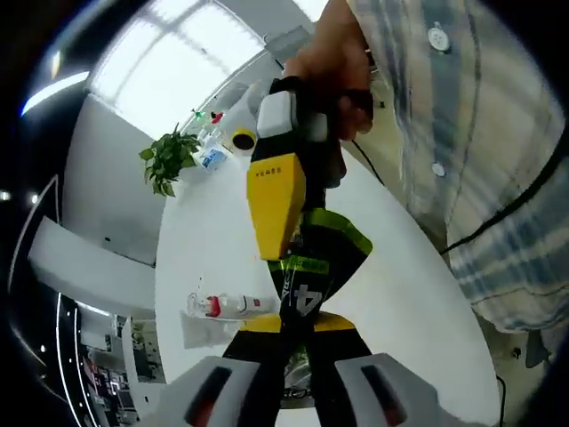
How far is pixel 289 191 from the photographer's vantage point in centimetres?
8.3

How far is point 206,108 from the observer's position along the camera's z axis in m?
1.669

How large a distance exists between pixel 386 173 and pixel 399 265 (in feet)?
4.003

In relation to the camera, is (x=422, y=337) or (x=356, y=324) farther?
(x=356, y=324)

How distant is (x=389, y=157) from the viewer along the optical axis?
4.236 feet

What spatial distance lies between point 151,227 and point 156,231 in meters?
0.132

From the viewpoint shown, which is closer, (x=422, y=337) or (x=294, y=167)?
(x=294, y=167)

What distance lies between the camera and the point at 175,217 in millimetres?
954

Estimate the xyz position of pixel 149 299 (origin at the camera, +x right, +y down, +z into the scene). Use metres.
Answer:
(-1.953, 1.008, 1.857)

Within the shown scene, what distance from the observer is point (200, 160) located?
84.1cm

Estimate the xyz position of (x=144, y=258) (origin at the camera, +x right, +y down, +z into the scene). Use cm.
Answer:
(-278.6, 62.1, 266.9)

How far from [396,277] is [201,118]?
1.326 meters

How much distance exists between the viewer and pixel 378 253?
0.956 ft

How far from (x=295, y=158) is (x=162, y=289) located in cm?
102.8

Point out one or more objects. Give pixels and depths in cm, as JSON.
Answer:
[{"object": "leafy plant", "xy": [169, 160], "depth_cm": 73.1}]

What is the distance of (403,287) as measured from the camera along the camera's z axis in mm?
246

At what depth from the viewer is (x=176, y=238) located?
2.725 ft

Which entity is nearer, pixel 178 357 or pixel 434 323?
pixel 434 323
